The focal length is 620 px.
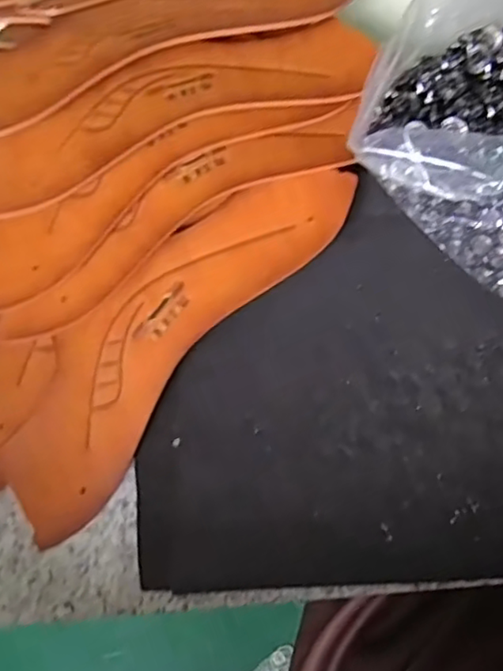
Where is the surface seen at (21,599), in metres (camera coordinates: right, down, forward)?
(-0.109, 0.127, 0.308)

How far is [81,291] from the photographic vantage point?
1.014 feet

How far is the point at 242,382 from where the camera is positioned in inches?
12.46

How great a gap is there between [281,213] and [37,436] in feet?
0.540

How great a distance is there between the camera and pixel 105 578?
1.005ft

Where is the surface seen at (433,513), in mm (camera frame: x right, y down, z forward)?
(89, 87, 289)

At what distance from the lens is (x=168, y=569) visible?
29.7cm

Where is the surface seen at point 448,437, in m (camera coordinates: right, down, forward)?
(0.100, 0.051, 0.299)

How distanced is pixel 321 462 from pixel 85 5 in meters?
0.290

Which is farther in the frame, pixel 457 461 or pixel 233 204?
pixel 233 204

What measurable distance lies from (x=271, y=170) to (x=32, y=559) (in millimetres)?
228

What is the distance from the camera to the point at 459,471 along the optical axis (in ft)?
0.963

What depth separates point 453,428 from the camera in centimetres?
30.0

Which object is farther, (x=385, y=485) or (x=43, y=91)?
(x=43, y=91)

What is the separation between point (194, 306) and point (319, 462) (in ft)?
0.331

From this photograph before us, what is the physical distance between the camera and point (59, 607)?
304 millimetres

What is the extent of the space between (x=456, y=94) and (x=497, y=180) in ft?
0.177

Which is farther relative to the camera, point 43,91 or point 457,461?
point 43,91

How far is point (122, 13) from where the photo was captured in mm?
369

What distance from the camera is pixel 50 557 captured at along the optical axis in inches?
12.25

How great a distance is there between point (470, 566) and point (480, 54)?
0.249 meters
